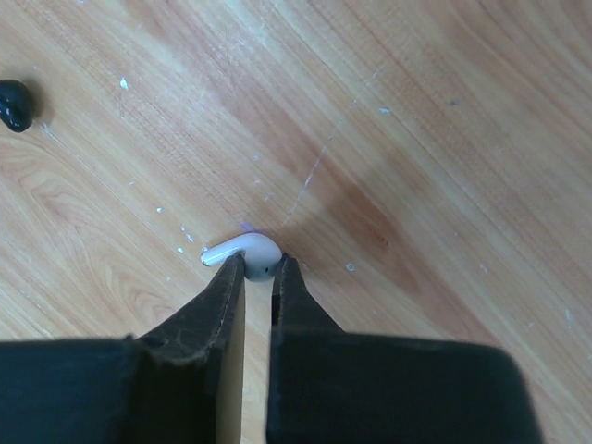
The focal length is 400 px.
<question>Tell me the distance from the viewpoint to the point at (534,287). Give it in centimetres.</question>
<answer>Roughly 14.0 centimetres.</answer>
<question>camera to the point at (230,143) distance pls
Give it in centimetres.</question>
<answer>Roughly 13.7 centimetres.</answer>
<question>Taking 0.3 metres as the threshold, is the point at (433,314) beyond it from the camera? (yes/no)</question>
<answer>No.</answer>
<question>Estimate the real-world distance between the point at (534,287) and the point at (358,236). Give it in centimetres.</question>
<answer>Roughly 6.1 centimetres.</answer>
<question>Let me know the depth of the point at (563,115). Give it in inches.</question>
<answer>Roughly 4.6 inches.</answer>
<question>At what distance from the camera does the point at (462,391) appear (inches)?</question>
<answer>Roughly 1.2 inches.</answer>
